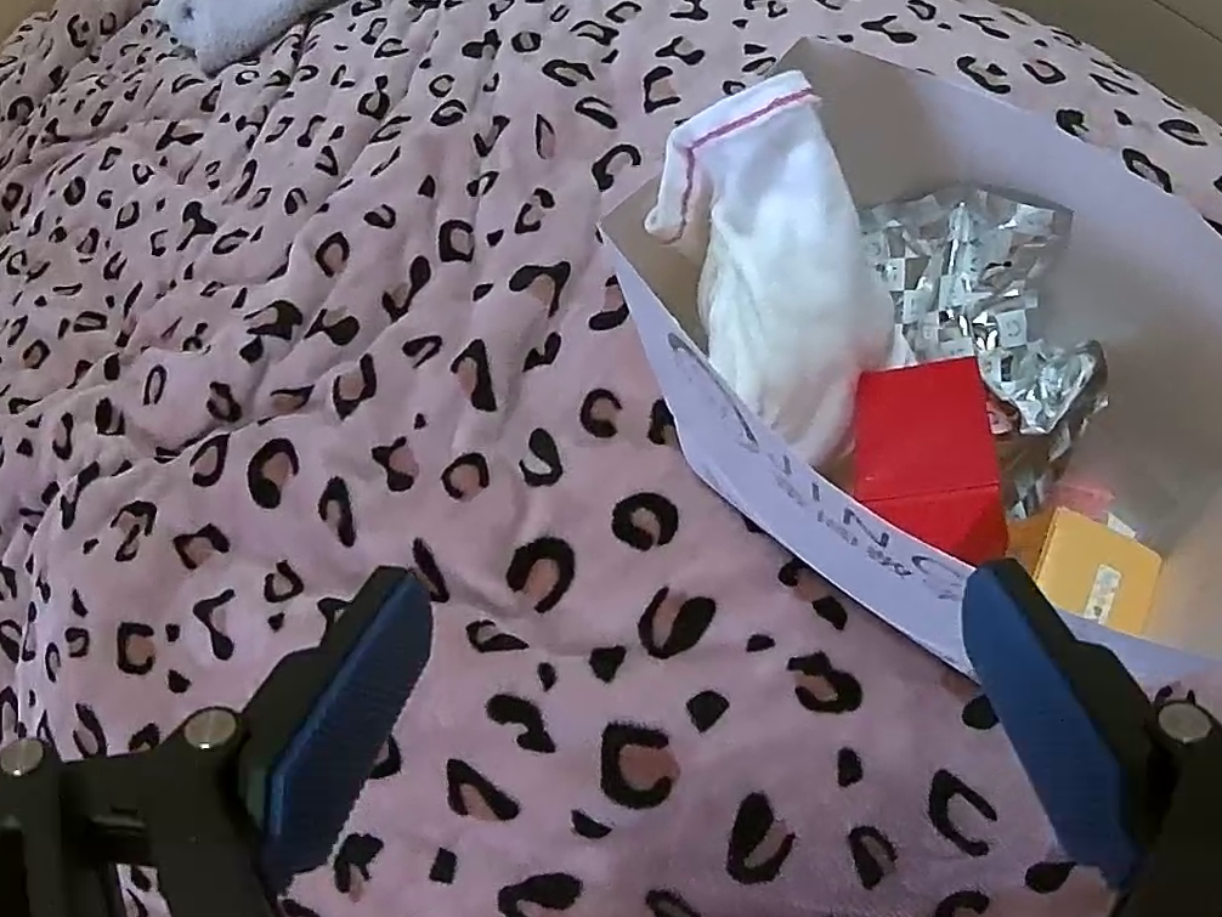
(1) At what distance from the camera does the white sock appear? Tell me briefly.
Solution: I'd estimate 20.2 cm.
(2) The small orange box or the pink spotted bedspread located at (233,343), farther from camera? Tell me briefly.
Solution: It's the pink spotted bedspread.
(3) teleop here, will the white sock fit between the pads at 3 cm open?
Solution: No
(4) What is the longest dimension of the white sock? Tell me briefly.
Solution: Roughly 10.4 cm.
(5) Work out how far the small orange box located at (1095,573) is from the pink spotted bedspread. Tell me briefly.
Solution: Roughly 45.2 cm in a straight line.
